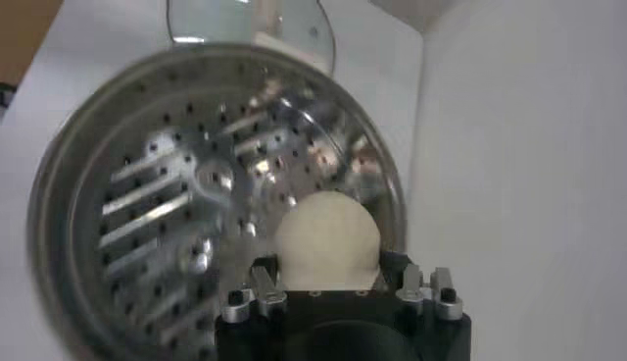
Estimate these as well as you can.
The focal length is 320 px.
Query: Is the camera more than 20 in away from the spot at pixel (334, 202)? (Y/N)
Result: N
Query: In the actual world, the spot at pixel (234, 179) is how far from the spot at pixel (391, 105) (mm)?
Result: 420 mm
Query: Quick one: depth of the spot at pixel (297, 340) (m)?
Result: 0.132 m
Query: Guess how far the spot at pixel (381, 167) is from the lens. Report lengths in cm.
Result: 34.0 cm
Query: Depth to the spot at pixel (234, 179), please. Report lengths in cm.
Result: 33.4 cm
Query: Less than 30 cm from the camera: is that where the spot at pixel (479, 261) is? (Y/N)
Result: N
